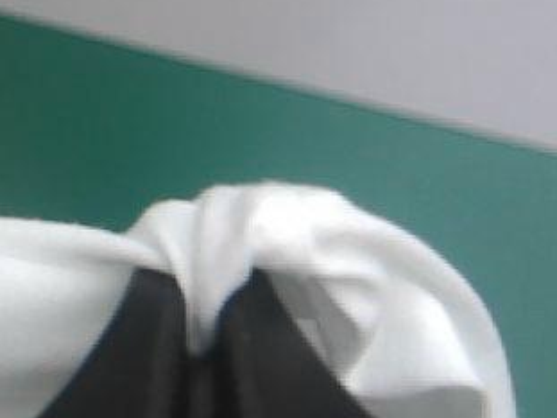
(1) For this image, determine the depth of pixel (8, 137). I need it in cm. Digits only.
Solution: 64.9
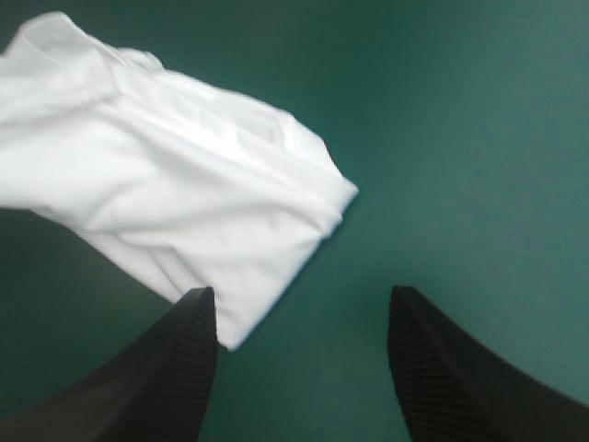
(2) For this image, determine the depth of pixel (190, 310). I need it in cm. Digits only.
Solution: 10.3
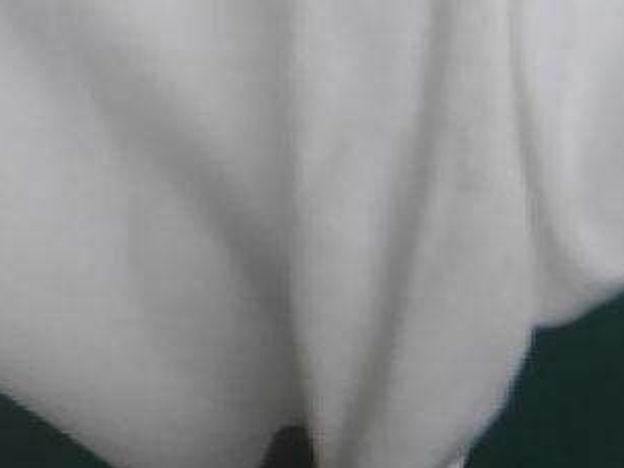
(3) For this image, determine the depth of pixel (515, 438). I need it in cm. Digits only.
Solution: 17.5
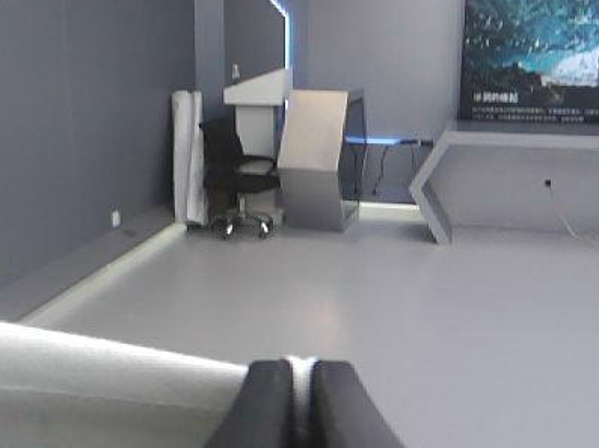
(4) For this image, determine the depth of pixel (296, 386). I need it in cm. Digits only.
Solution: 11.0
